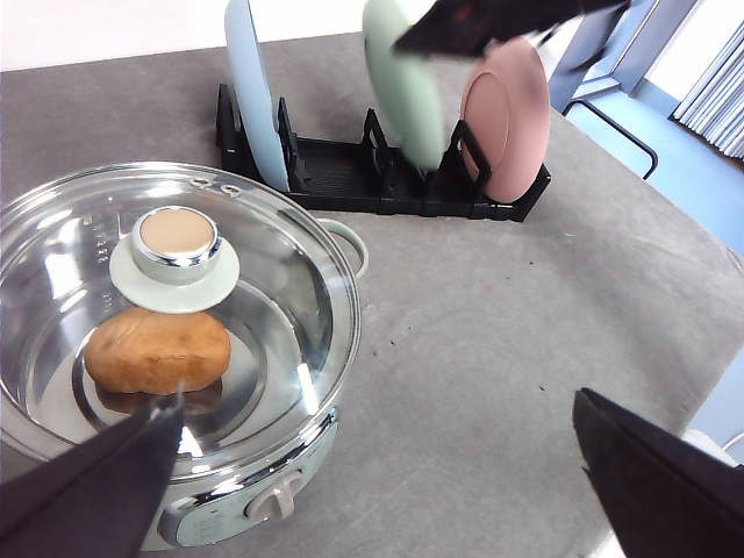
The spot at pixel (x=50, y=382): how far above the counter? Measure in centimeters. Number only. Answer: 4.1
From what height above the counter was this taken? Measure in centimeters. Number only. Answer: 42.5
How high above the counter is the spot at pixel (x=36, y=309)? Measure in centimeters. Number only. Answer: 8.8
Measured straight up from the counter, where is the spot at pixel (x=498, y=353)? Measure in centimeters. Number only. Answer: 0.0
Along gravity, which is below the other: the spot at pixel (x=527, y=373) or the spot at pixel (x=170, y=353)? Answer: spot at pixel (x=527, y=373)
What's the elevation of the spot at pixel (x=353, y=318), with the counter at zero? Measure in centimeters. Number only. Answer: 13.2
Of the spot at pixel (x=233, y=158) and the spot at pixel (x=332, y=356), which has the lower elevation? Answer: spot at pixel (x=233, y=158)
